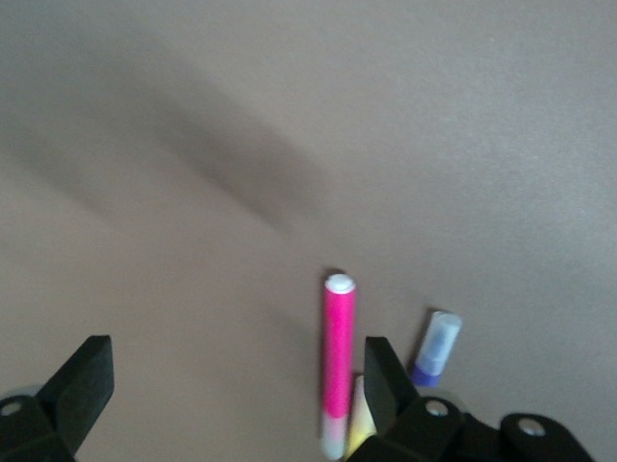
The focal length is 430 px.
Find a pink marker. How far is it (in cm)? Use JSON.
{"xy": [340, 364], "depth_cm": 25.5}
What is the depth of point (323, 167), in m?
0.225
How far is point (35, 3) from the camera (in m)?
0.214
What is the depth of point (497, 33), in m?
0.193
